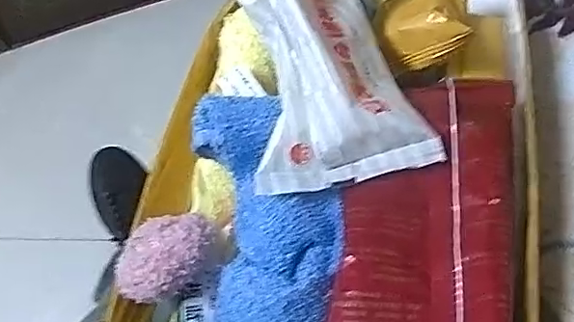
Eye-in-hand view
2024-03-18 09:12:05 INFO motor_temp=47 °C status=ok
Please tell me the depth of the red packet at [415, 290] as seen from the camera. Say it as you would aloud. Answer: Two hundred millimetres.
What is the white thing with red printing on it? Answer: It is a sealed plastic packet.
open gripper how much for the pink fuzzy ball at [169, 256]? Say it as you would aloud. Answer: Thirty-five millimetres.
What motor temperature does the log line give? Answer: 47 °C
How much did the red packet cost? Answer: Can't tell from the photo
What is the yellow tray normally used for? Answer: Holding or carrying things
